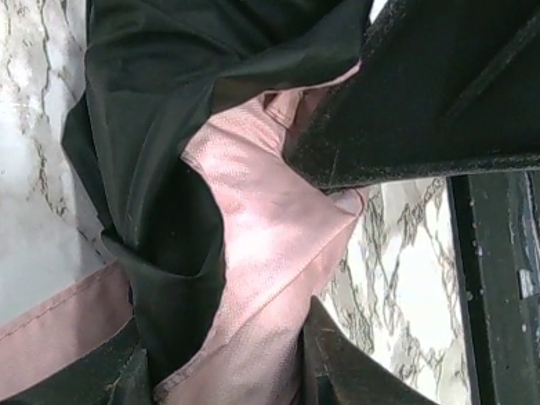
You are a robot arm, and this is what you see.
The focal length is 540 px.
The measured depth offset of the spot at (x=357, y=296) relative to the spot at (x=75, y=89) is 6.5 cm.
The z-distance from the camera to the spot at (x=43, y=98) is 14.1 cm.
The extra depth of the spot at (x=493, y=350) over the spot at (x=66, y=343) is 14.8 cm.
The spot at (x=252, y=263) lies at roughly 10.8 cm from the camera.
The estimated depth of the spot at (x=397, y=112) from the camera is 11.6 cm.
